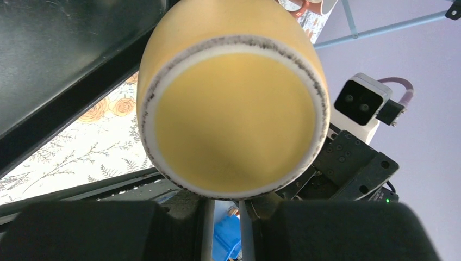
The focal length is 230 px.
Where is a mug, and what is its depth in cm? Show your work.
Pixel: (232, 104)
Edge pixels: (137, 100), (329, 100)
Span in the image = 329 - 137 = 192 px
Real span ≈ 5.3 cm
Depth = focal length * real span / span in the image = 230 * 5.3 / 192 = 6.3 cm
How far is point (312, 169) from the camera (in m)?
0.24
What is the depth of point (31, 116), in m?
0.21
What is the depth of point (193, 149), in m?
0.07
